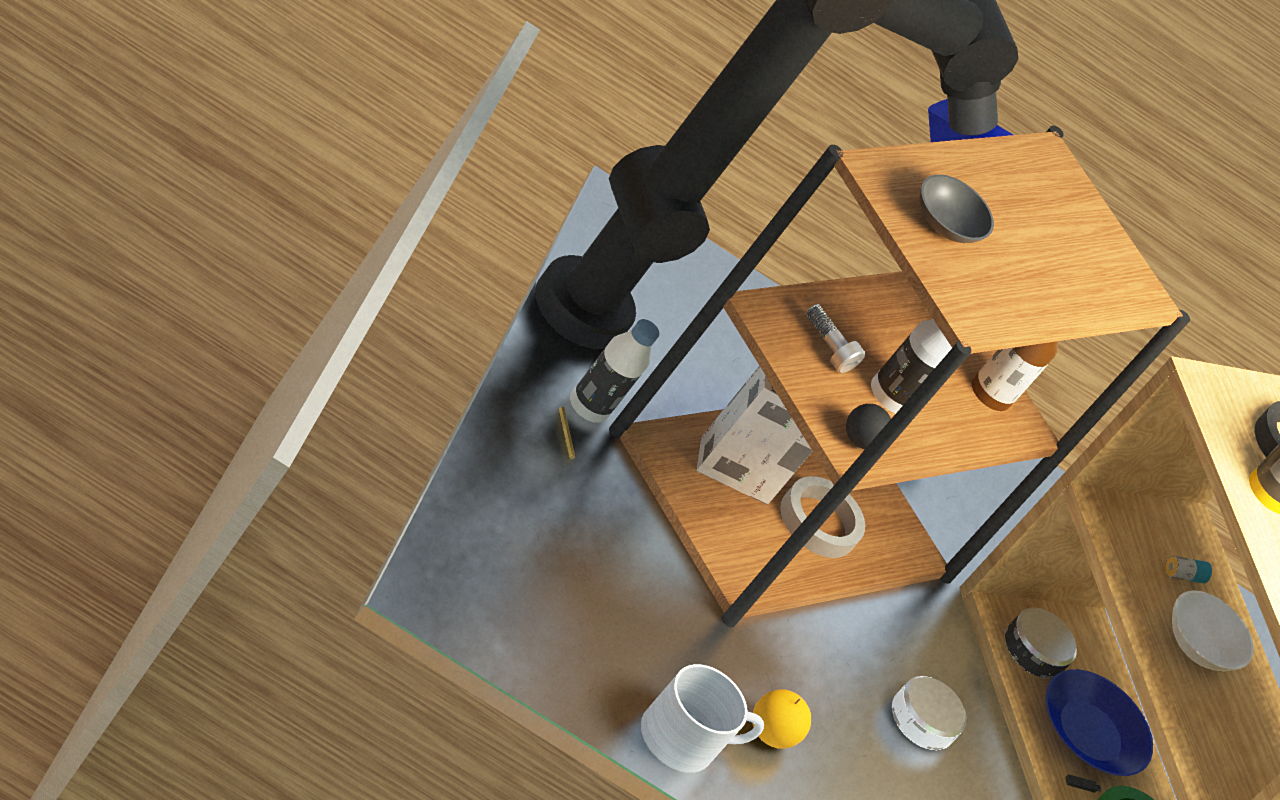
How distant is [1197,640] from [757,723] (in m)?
0.55

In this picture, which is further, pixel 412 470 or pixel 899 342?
pixel 412 470

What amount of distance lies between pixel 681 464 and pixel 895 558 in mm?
294

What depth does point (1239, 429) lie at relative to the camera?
167.84 inches

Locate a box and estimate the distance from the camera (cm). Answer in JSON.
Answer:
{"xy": [753, 442], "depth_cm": 440.2}

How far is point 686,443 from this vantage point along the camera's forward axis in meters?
4.47

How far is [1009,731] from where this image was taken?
4.45m

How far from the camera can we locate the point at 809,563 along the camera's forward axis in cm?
444.0

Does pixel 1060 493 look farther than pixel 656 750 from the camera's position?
Yes

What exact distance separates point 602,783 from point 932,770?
762 mm

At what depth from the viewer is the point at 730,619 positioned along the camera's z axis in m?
4.32

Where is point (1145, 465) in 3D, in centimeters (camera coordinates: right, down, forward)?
(59.1, 7.7, 442.1)

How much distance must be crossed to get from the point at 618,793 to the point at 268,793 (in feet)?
1.73

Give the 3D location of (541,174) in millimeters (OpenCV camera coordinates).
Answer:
(-150, -343, 5740)

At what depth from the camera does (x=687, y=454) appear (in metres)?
4.46

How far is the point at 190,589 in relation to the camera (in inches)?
161.56

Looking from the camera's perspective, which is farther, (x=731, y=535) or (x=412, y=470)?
(x=412, y=470)

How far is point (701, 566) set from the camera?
435.4 centimetres

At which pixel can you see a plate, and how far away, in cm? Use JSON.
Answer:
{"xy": [1099, 722], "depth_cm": 450.7}
